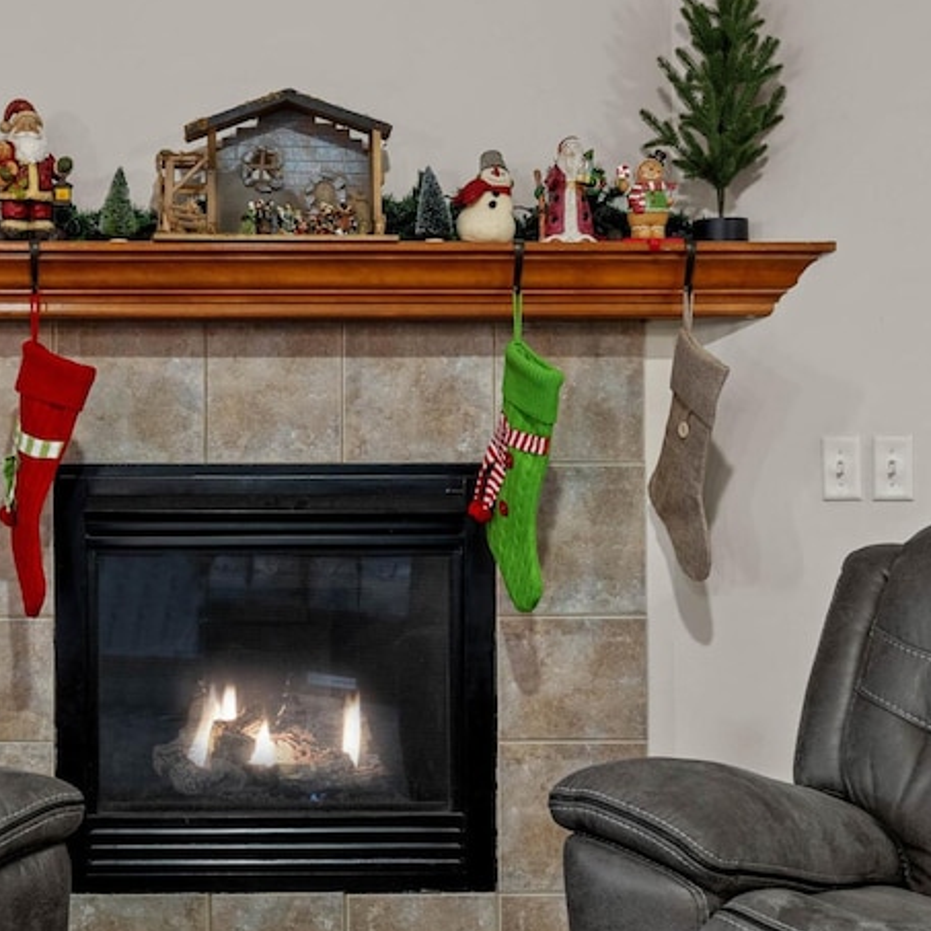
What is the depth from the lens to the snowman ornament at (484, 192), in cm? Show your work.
Edges: (489, 150), (489, 244)
Real size across the view ≈ 17.5 cm
Size in pixels = 244 - 150 = 94 px
Focal length ≈ 1440 px
Distance from the camera = focal length * real size / size in pixels = 1440 * 17.5 / 94 = 268.1 cm
